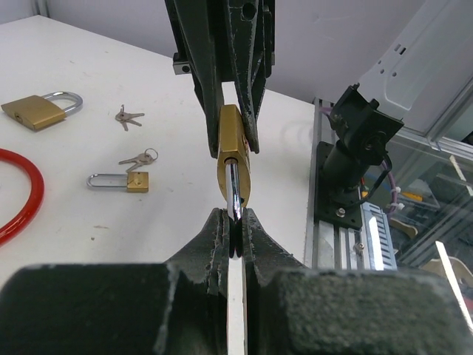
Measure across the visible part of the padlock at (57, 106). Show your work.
True span ≈ 9.9 cm
Edge pixels: (15, 119), (81, 99)
Span in pixels = √((81 − 15)² + (119 − 99)²) = 69 px
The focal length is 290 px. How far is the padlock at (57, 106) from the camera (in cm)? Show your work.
Depth = focal length × true span / span in pixels = 290 × 9.9 / 69 = 41.6 cm
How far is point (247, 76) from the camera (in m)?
0.17
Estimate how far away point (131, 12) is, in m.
0.68
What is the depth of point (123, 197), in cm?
35.6
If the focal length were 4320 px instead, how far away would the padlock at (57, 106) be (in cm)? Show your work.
Depth = focal length × true span / span in pixels = 4320 × 9.9 / 69 = 619.8 cm
